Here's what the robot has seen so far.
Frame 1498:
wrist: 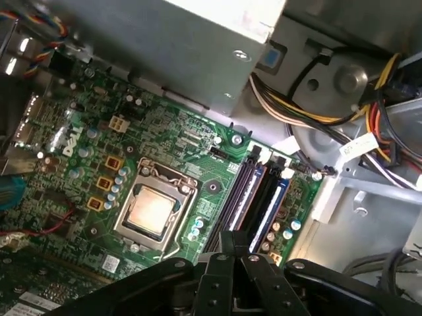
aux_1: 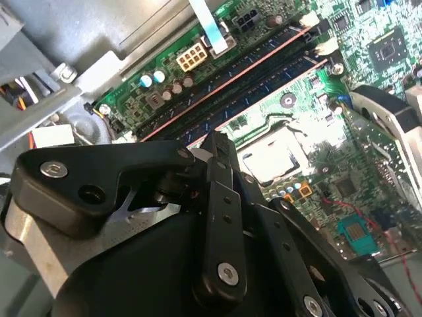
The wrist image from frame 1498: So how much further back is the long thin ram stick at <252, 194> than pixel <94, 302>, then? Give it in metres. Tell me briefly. About 0.112 meters.
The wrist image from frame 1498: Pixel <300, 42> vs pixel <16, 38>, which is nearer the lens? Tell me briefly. Pixel <16, 38>, by the look of it.
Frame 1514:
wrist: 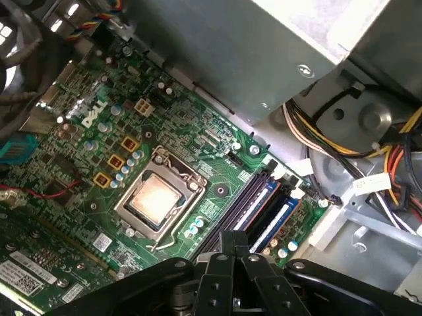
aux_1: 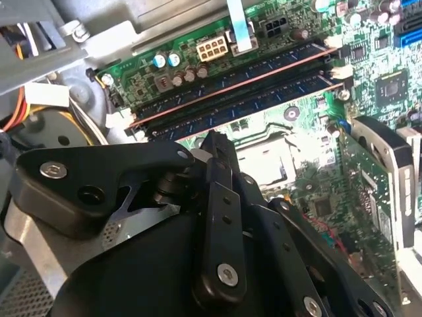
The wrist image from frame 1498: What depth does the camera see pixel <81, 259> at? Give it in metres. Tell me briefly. About 0.217 meters.
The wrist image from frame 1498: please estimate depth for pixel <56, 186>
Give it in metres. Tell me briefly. Pixel <56, 186> sits about 0.215 meters away.
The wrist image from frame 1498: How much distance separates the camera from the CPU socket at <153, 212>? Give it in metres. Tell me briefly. Around 0.211 meters.
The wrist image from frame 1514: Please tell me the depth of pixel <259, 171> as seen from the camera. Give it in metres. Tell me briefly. It's about 0.215 meters away.
